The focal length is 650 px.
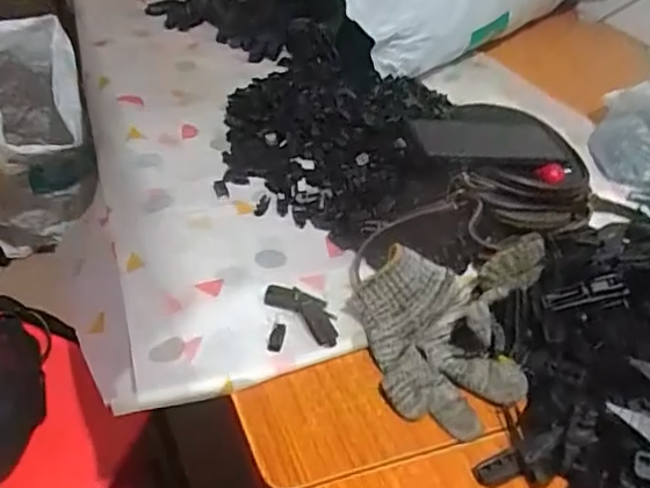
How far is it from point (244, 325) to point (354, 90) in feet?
1.466

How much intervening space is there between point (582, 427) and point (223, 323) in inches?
11.38

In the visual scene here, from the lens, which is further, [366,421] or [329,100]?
[329,100]

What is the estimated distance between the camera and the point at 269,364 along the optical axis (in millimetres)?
530

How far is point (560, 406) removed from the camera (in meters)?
0.495

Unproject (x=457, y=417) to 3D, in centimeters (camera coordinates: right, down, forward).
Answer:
(10.2, 13.3, 50.9)

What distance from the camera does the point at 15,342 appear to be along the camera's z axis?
70.4 centimetres

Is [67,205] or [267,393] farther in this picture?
[67,205]

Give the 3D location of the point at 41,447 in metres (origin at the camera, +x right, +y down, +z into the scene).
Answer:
(-0.305, 0.219, 0.688)

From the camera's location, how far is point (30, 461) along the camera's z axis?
679 mm

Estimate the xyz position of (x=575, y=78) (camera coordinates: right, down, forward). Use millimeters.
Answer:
(490, -325, 1314)

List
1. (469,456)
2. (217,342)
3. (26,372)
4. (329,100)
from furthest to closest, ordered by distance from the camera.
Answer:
(329,100) → (26,372) → (217,342) → (469,456)

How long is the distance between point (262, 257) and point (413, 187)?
18.5cm

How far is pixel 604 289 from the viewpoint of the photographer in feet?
1.835

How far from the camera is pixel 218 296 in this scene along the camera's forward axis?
1.914ft

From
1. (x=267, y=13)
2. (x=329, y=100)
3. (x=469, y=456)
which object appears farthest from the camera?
(x=267, y=13)

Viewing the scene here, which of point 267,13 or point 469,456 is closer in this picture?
point 469,456

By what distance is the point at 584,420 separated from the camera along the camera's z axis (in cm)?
48.5

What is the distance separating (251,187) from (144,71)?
12.42 inches

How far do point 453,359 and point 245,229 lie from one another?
25.2 cm

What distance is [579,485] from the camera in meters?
0.468

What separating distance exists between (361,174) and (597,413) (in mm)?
367

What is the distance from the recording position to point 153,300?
0.597 meters
